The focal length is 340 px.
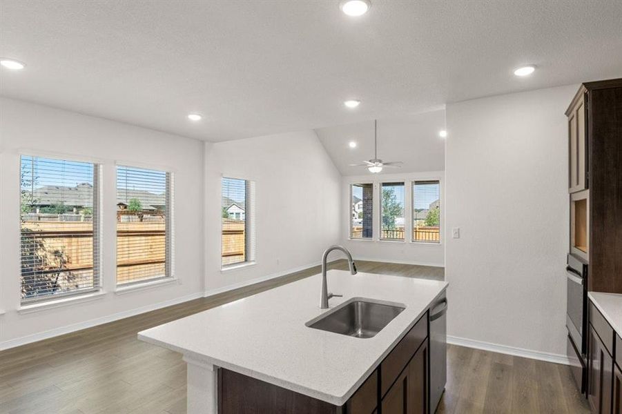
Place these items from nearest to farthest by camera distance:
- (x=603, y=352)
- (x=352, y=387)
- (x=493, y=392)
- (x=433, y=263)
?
(x=352, y=387)
(x=603, y=352)
(x=493, y=392)
(x=433, y=263)

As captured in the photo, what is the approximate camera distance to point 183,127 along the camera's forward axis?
4.77 m

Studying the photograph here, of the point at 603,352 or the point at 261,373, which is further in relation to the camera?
the point at 603,352

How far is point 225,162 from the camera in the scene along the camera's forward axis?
240 inches

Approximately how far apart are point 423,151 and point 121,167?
21.1 feet

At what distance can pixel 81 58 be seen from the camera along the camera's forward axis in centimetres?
258

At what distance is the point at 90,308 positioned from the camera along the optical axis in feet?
13.8

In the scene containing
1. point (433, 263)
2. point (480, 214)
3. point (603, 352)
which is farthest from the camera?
point (433, 263)

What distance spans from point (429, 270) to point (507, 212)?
495 cm

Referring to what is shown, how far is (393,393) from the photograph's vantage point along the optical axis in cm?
150

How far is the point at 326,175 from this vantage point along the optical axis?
30.7 ft

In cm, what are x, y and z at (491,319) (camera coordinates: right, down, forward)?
(185, 115, 346)

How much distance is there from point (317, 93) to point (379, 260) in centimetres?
698

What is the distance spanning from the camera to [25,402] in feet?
8.24

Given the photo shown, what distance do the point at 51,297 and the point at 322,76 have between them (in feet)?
12.8

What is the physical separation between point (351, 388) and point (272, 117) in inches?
144

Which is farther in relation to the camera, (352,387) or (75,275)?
(75,275)

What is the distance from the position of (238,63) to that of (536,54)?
2.26 m

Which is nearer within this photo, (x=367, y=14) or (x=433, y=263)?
(x=367, y=14)

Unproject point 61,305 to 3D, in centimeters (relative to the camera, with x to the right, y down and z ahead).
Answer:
(-288, 114, 391)

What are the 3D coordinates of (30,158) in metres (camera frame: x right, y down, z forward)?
(-3.08, -0.53, 3.72)

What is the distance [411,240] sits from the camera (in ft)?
30.1

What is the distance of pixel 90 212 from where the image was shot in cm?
429
